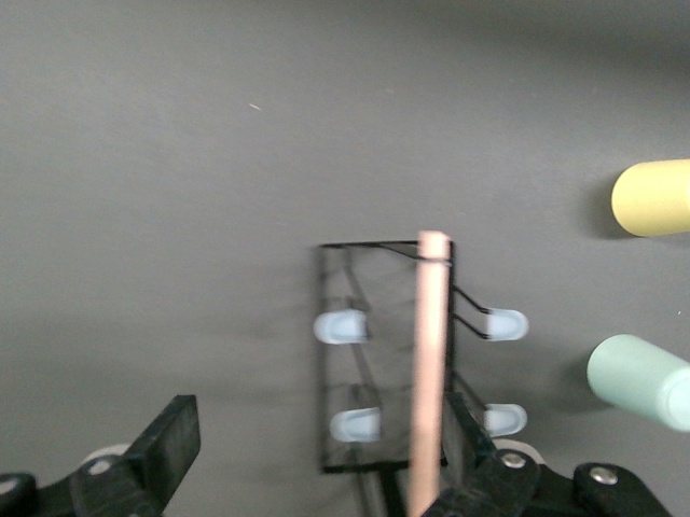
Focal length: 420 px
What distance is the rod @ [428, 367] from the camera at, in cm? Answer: approx. 22.5 centimetres
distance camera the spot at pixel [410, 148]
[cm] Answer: approx. 40.8 centimetres
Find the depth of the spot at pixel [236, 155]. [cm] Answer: approx. 39.8 centimetres
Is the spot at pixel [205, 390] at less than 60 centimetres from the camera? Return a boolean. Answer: true
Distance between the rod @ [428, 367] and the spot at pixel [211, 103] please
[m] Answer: approx. 0.317 metres
